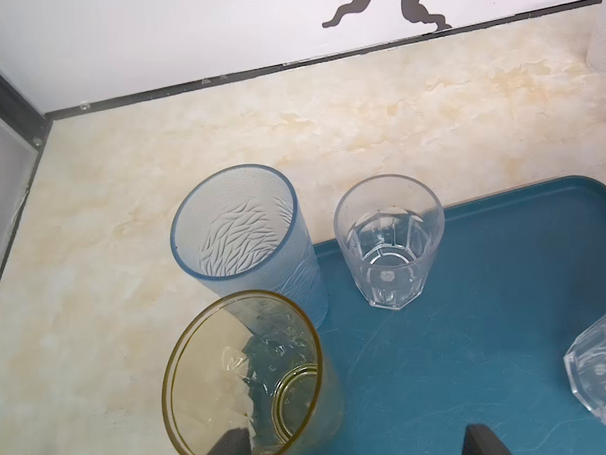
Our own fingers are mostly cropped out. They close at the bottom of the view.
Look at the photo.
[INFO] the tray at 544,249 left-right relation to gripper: Right
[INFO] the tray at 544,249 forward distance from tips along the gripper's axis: 24.2 centimetres
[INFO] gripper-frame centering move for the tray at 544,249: Right: 18.8 centimetres, down: 7.2 centimetres
